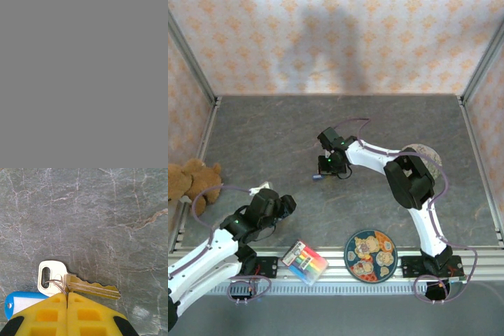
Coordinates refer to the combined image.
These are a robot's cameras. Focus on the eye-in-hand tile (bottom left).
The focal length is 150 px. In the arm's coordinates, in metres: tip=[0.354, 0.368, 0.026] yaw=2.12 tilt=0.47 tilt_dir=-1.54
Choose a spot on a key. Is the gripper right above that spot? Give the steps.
Key: at (53, 274)
Spot straight below the gripper: (71, 296)
Error right in the picture: about -0.011 m
Error up in the picture: about 0.016 m
Picture right, in the arm's axes = (cos(yaw), sin(yaw)) = (cos(2.12), sin(2.12)) = (-0.522, 0.853)
Picture up, in the arm's axes = (-sin(yaw), cos(yaw)) = (-0.853, -0.522)
Move = error right * picture right + error up * picture up = -0.011 * (-0.522, 0.853) + 0.016 * (-0.853, -0.522) = (-0.008, -0.018) m
Goal = tip + move = (0.354, 0.368) + (-0.008, -0.018) = (0.346, 0.350) m
Length of the move = sqrt((-0.008)^2 + (-0.018)^2) = 0.01970 m
Lined up (within 0.02 m)? 0.01970 < 0.02, so yes
